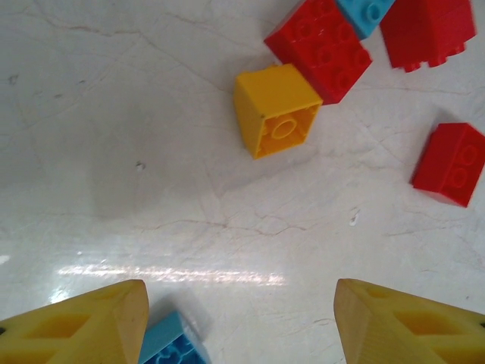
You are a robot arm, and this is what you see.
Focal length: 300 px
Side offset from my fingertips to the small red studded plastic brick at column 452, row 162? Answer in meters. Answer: Estimate: 0.134 m right.
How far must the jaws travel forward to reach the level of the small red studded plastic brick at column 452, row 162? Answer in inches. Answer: I'd say 4.1 in.
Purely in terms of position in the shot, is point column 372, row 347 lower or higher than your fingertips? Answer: Point column 372, row 347 is lower in the shot.
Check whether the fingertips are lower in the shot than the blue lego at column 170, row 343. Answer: No.
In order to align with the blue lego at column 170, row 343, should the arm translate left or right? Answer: The blue lego at column 170, row 343? left.
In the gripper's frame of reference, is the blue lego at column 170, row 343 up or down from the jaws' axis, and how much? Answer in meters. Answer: You'd move 0.055 m down.
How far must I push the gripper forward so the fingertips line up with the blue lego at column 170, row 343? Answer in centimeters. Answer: The blue lego at column 170, row 343: 2.3 cm.
